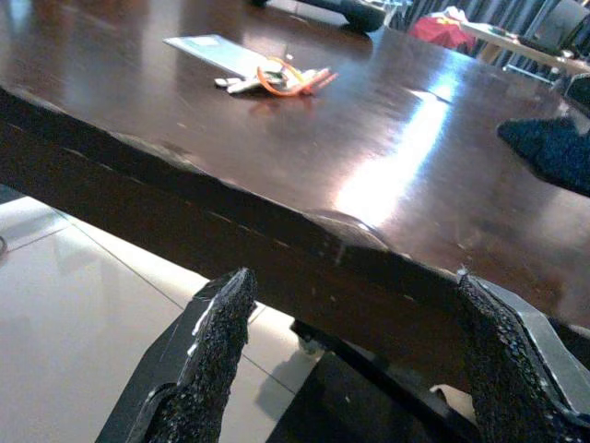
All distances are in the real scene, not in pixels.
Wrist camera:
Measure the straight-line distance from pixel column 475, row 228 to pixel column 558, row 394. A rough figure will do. 11 cm
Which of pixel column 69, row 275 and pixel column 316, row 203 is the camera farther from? pixel column 69, row 275
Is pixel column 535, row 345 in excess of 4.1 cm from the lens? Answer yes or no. yes
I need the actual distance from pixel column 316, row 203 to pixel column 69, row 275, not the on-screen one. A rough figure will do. 109 cm
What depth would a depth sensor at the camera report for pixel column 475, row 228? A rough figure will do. 17 cm
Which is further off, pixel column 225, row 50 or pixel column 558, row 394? pixel column 225, row 50
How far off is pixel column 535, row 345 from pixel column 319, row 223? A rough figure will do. 9 cm
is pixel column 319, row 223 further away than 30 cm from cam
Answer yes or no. no
